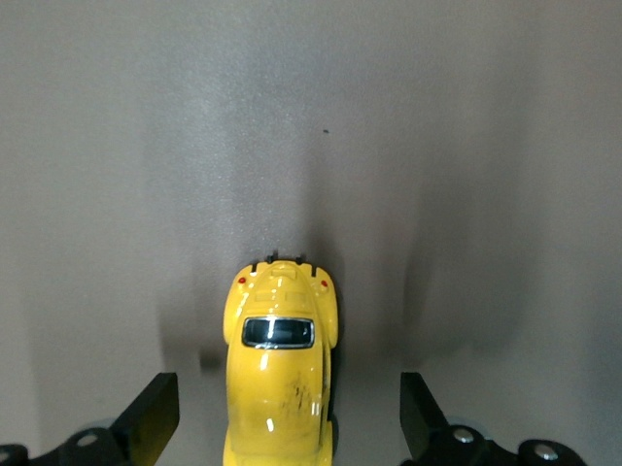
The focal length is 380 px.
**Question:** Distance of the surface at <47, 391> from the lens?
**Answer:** 17.4cm

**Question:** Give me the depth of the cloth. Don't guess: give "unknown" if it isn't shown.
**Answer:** unknown

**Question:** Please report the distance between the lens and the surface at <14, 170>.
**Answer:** 15.6cm

